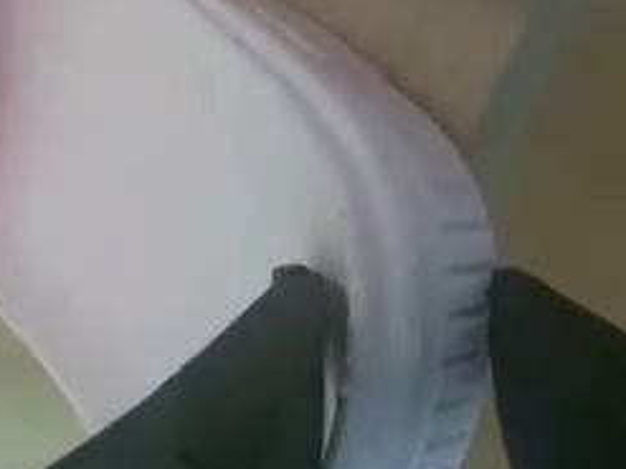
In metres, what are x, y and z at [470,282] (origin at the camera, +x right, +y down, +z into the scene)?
(0.019, 0.006, 0.100)

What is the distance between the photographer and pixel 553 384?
0.265 feet

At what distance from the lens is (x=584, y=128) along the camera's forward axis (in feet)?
0.87

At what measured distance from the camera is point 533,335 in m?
0.09

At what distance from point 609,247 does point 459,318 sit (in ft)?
0.58

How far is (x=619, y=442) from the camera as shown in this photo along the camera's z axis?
0.07 meters

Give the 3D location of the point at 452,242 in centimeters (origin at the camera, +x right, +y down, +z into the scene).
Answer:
(1.7, 0.1, 9.9)

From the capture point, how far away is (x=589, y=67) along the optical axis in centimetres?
26.2

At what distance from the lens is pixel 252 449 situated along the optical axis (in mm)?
62

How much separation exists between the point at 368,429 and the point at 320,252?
0.02 metres

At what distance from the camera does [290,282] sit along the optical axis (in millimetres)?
91

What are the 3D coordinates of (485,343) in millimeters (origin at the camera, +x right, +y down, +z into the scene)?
(21, 13, 101)

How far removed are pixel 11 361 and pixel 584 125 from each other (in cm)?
19.0

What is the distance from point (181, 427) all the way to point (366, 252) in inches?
1.56

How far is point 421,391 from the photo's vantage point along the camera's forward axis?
9.8 cm

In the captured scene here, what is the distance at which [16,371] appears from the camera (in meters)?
0.24
